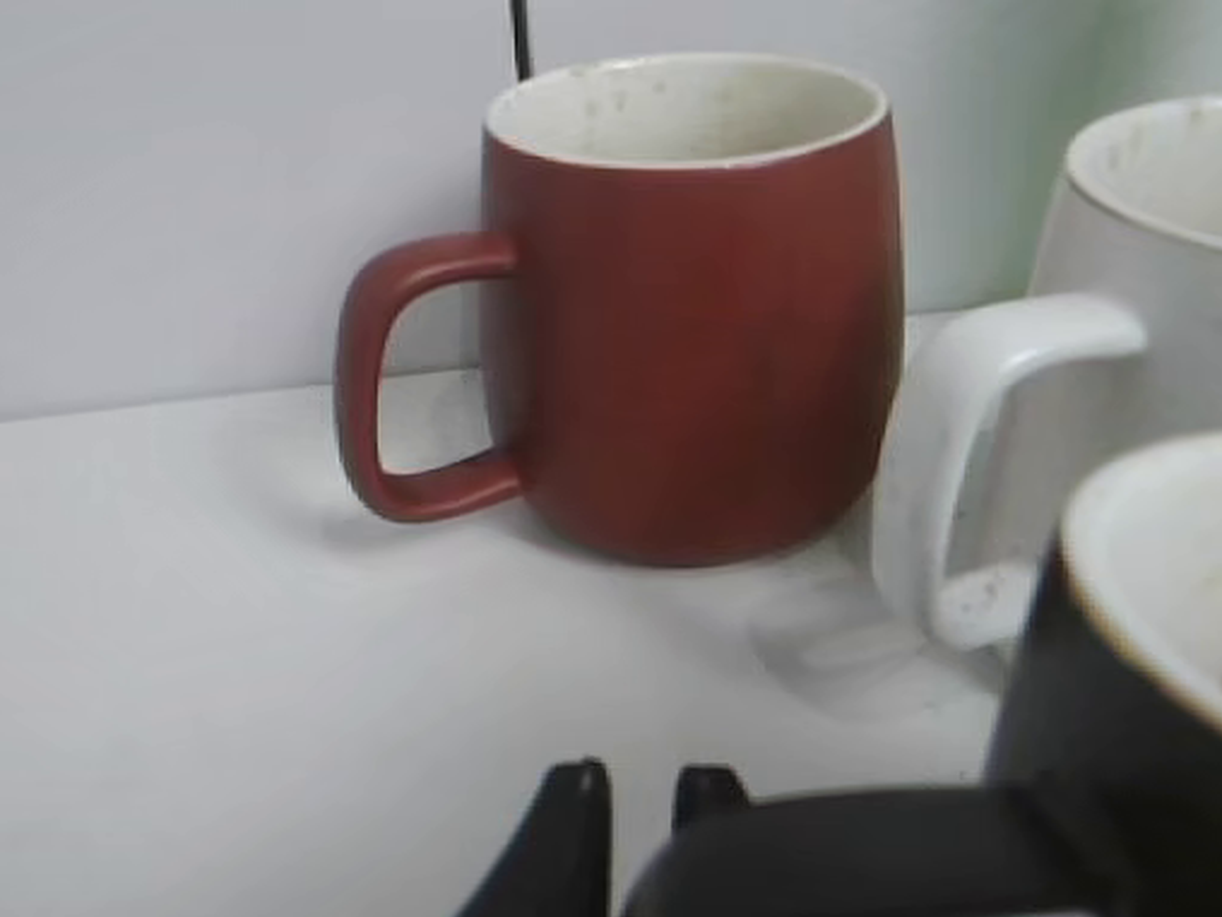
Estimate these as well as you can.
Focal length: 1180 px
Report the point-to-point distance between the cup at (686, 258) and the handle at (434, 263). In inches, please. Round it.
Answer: 2 inches
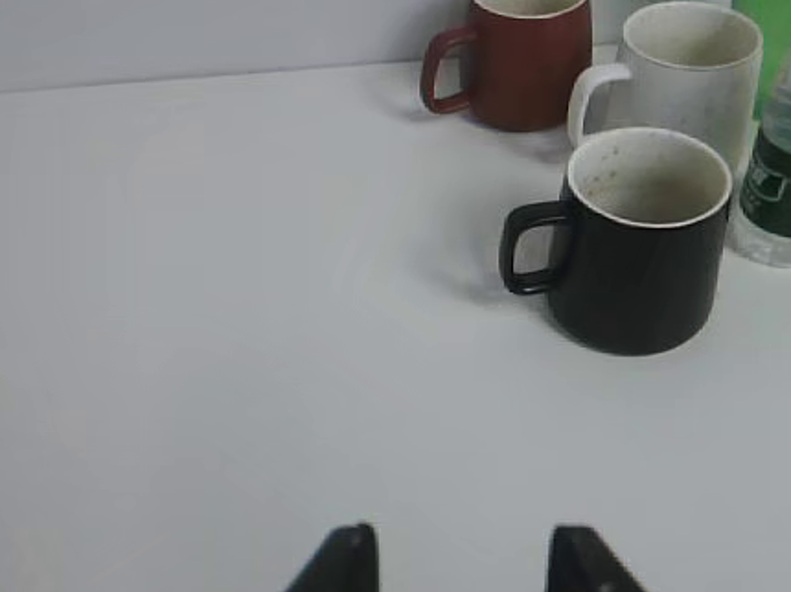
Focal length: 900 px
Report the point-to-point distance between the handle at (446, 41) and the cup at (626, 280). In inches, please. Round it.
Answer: 9 inches
